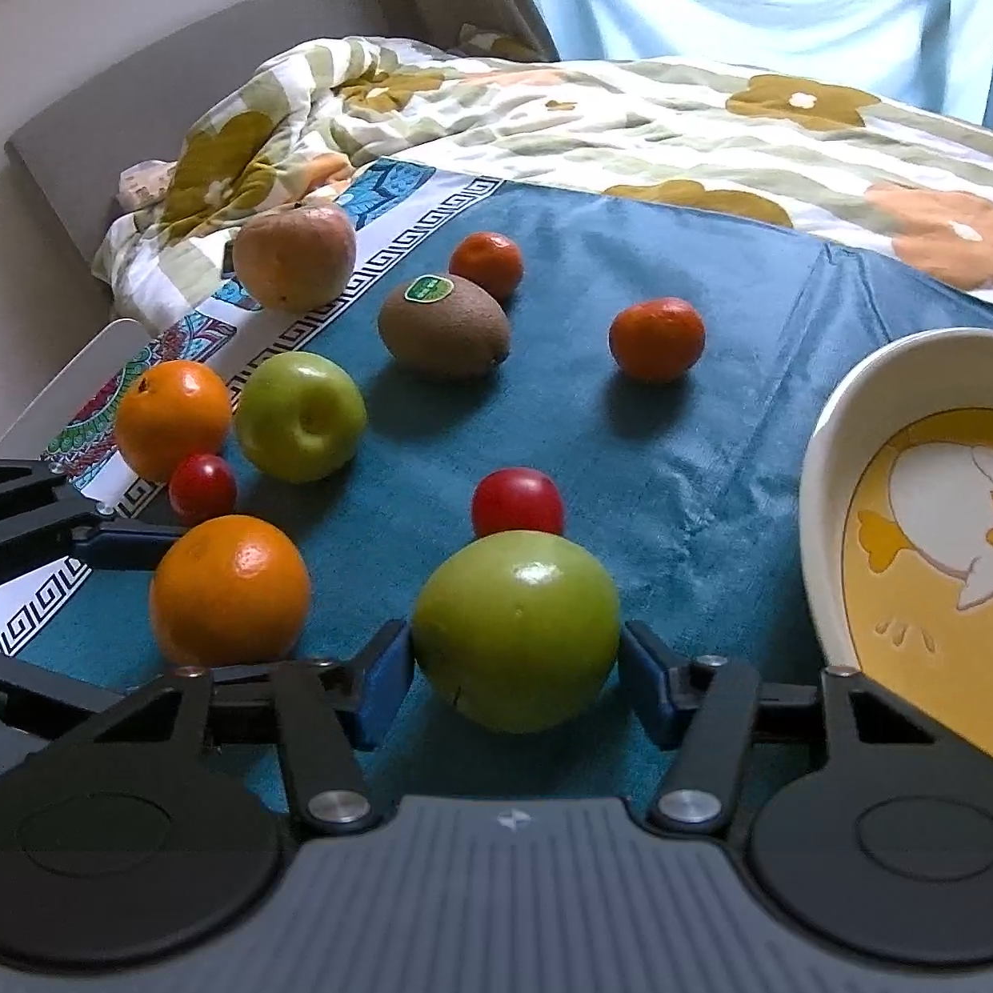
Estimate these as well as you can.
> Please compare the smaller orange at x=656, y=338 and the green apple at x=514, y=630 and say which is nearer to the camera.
green apple
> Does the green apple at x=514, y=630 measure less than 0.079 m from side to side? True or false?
True
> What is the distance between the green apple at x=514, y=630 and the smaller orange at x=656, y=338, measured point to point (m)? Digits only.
0.142
